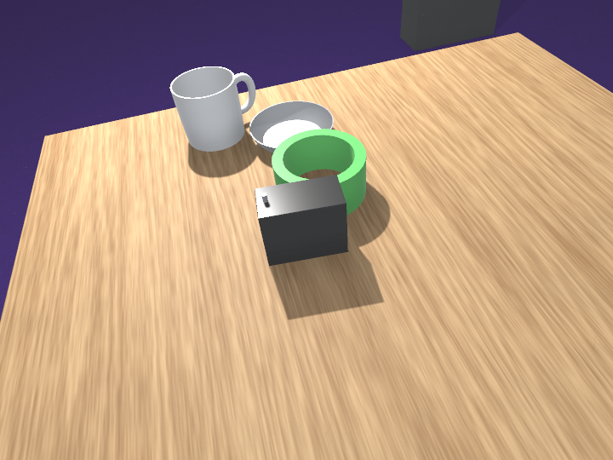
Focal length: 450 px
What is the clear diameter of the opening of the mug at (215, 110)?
around 7.5 cm
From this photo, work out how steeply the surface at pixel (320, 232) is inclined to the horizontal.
around 90°
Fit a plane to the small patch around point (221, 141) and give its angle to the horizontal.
around 87°
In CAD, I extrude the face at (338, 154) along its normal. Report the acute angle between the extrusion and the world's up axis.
around 90°
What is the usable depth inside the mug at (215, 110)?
around 6.9 cm
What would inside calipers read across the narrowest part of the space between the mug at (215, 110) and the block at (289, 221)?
around 16.8 cm
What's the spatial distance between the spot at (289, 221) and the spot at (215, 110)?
around 21.5 cm
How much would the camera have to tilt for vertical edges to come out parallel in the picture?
around 46°
